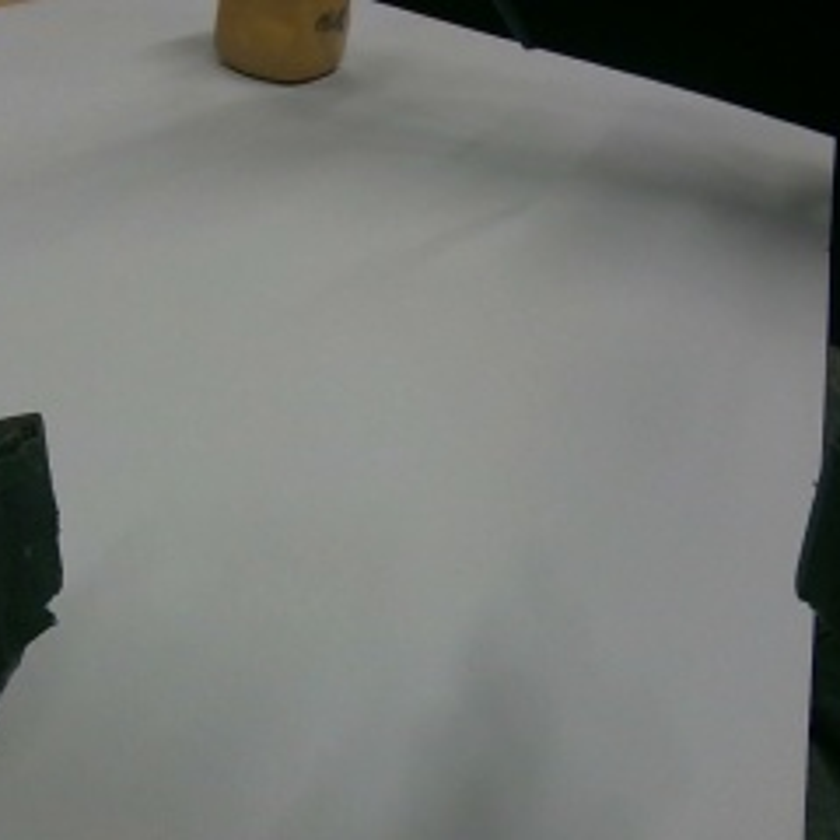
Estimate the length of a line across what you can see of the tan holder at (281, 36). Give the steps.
Physical size ≈ 7.6 cm
Opposite edges: (215, 42), (344, 42)
Apparent size = 344 - 215 = 129 px
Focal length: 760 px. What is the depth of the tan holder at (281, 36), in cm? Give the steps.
Distance from the camera = focal length · physical size / apparent size = 760 · 7.6 / 129 = 44.8 cm
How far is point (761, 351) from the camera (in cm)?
30.0
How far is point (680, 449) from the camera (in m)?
0.246
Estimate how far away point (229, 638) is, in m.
0.171
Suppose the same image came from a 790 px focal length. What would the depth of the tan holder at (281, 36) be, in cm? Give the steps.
Distance from the camera = focal length · physical size / apparent size = 790 · 7.6 / 129 = 46.5 cm
